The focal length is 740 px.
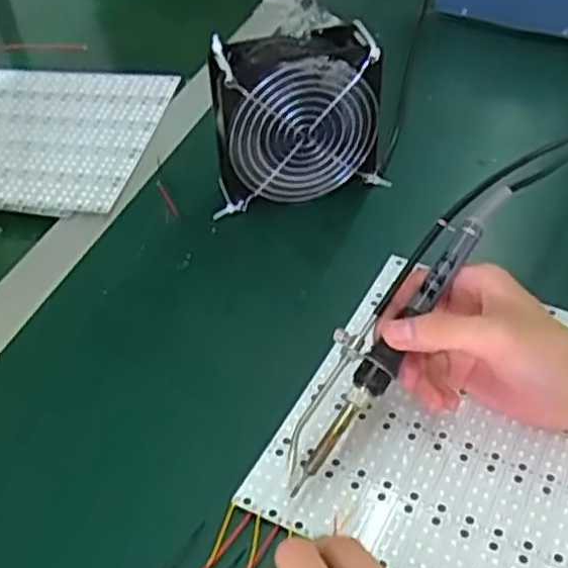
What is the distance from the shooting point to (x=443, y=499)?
1.306 ft

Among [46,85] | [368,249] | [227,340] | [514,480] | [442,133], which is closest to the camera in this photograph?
[514,480]

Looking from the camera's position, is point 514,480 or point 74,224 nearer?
point 514,480

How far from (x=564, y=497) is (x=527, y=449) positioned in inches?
1.38

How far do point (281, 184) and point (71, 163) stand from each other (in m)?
0.194

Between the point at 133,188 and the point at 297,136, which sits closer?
the point at 297,136

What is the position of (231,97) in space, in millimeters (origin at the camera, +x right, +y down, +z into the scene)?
(-36, -128, 519)

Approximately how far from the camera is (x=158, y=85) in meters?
0.741

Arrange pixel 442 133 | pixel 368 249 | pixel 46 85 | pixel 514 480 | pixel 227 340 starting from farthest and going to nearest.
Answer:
pixel 46 85 → pixel 442 133 → pixel 368 249 → pixel 227 340 → pixel 514 480

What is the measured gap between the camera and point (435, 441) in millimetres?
426

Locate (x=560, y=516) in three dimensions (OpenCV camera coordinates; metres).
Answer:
(0.149, 0.126, 0.389)

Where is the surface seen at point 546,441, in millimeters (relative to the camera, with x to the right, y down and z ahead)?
(154, 92, 425)

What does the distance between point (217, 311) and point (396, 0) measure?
0.454 meters

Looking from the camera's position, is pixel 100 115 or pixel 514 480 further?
pixel 100 115

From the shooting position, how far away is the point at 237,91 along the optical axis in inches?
20.24

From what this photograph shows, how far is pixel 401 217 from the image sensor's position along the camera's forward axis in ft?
1.966

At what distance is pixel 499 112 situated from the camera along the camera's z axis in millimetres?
696

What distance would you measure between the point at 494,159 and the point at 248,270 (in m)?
0.242

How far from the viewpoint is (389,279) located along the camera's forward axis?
53.0cm

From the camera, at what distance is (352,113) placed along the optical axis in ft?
1.814

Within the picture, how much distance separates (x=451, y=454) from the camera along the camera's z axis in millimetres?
419

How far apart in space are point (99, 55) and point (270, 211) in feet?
7.757

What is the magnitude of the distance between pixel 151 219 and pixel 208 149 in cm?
9.6
